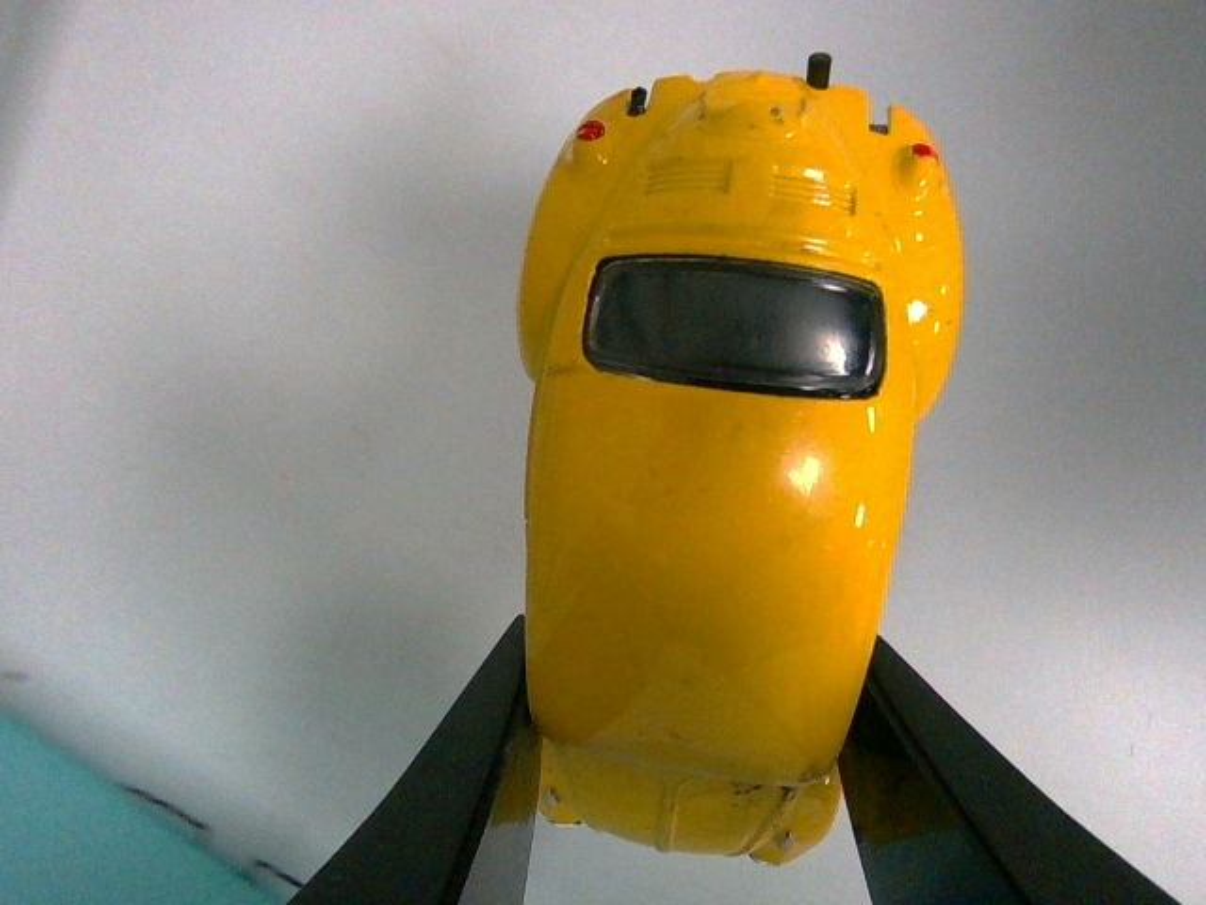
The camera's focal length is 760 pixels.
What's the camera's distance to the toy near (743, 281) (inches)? About 2.8 in.
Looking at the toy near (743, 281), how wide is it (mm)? I'd say 37 mm.
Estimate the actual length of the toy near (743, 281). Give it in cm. It comes to about 8.9 cm.
